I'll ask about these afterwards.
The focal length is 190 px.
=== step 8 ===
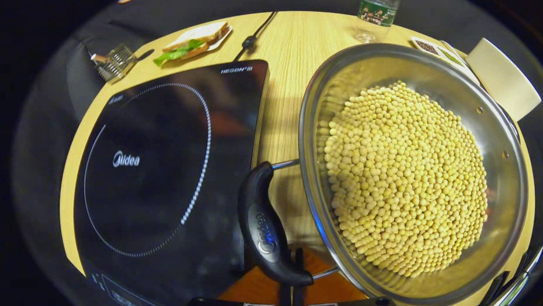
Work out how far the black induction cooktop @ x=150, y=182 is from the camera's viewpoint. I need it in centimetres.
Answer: 13.8 cm
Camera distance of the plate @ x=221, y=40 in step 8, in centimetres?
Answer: 24.5 cm
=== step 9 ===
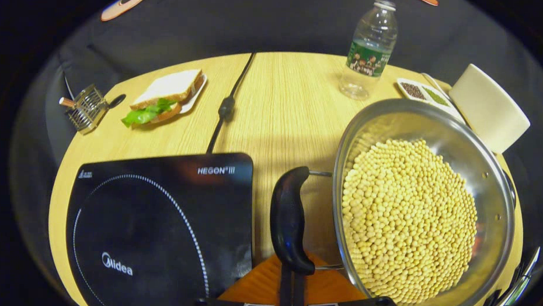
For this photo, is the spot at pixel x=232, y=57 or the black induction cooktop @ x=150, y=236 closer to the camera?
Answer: The black induction cooktop @ x=150, y=236
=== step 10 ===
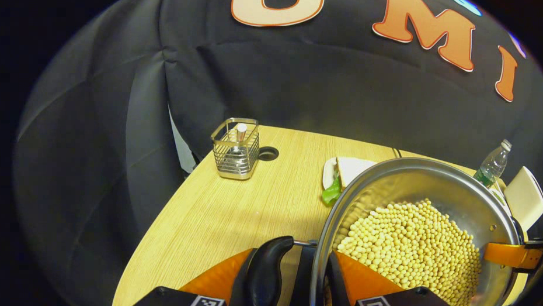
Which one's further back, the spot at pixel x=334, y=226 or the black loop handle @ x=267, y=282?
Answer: The spot at pixel x=334, y=226
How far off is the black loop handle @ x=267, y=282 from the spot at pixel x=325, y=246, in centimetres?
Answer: 5.4 cm
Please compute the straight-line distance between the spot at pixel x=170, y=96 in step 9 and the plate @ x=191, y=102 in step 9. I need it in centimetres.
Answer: 4.3 cm
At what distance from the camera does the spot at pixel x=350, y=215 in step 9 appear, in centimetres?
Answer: 16.6 cm
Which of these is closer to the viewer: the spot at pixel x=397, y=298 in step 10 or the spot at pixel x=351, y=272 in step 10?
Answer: The spot at pixel x=397, y=298 in step 10
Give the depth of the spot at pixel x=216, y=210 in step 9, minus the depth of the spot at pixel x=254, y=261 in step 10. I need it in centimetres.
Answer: 2.6 cm
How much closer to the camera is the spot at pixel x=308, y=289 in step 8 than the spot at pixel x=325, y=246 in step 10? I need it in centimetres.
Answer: 4.7 cm
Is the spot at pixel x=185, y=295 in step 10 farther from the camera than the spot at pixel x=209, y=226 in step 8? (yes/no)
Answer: No
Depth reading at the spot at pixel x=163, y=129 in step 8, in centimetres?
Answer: 15.7 cm
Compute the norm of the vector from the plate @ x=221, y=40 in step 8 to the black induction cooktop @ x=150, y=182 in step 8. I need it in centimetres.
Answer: 26.1 cm
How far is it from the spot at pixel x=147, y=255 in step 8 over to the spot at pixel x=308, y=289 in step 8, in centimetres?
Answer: 13.4 cm
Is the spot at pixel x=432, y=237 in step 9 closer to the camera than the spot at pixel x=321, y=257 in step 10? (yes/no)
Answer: No
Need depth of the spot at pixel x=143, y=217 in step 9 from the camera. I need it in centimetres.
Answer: 13.9 cm
